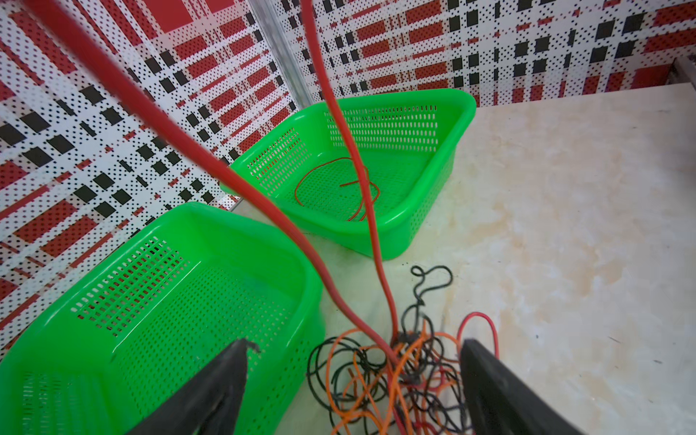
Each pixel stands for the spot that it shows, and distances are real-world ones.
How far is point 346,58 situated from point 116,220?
0.58 metres

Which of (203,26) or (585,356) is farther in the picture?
(203,26)

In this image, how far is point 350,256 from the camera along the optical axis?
0.34 m

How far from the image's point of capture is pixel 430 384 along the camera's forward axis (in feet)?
0.69

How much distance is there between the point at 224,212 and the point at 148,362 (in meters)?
0.21

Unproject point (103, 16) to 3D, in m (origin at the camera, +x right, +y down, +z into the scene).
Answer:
(-0.398, -0.298, 0.392)

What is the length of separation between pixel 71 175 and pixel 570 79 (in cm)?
86.4

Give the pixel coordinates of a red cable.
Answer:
(377,263)

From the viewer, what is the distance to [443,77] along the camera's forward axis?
538 millimetres

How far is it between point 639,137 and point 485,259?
25.7 centimetres

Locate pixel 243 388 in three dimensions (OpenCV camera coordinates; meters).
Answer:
(-0.044, 0.065, 0.099)

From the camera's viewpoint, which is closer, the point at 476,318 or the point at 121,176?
the point at 476,318

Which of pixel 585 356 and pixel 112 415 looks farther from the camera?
pixel 112 415

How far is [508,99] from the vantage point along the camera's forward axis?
512mm

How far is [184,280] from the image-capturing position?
1.372 feet

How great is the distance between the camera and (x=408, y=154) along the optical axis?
434 mm

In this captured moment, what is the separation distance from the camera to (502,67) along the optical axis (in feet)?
1.57

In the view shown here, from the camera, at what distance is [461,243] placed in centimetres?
29.0
